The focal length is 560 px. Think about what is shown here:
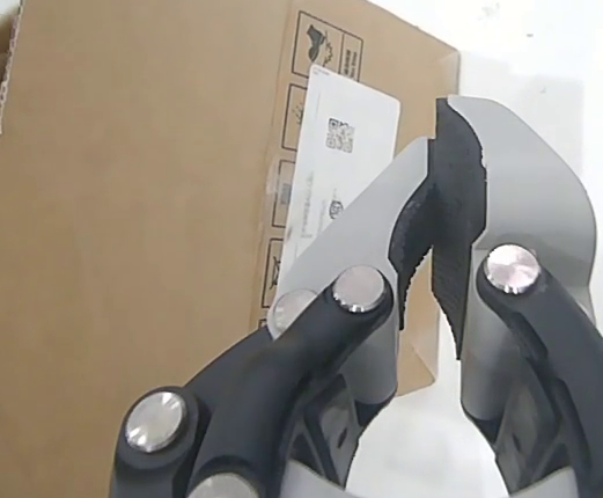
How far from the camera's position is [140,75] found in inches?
8.37

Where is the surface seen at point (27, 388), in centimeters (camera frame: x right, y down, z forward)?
(-8.6, 4.3, 20.9)

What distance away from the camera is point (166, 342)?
24.9 centimetres

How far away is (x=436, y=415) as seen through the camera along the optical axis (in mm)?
390

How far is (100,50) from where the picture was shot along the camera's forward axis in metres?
0.199

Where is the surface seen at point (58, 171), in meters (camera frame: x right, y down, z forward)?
(-0.079, -0.026, 0.201)

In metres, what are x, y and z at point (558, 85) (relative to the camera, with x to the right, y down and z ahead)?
(0.156, -0.100, 0.315)

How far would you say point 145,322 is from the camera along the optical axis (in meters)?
0.239

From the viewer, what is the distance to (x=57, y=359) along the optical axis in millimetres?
215

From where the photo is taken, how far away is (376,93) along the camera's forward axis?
31.3 cm

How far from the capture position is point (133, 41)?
0.680ft

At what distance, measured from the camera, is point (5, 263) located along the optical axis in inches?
7.71

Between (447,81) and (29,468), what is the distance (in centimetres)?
29.3

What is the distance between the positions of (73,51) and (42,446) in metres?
0.130

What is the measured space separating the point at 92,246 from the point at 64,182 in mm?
25
